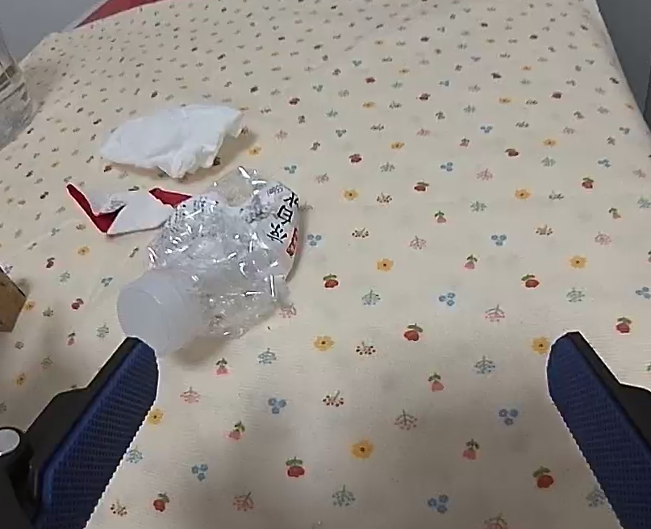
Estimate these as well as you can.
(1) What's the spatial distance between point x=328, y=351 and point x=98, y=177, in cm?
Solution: 22.1
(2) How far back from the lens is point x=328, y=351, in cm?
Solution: 20.5
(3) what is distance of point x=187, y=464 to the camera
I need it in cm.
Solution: 18.2
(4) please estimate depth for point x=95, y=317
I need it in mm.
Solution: 238
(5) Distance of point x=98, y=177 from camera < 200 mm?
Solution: No.
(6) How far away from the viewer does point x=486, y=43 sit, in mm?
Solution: 344
